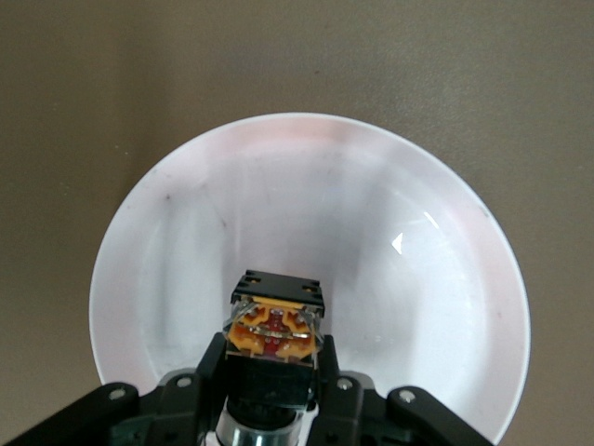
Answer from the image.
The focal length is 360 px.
Ranking the surface at (396, 317) and the orange switch near (275, 329) by depth, the farther comes out as the surface at (396, 317).
Straight-line distance, the surface at (18, 158) to the orange switch near (275, 329): 0.153 metres.
The estimated depth of the surface at (155, 193) from the camera is 0.155 metres.
In the real scene, the surface at (534, 79) and the surface at (73, 20) are separated by 0.201 metres, point to point.
The surface at (18, 158) has a depth from the camera of 0.176 metres.
The distance separating the surface at (155, 193) and the surface at (396, 317) is roughly 0.119 metres.
The surface at (534, 79) is at a depth of 0.144 metres.
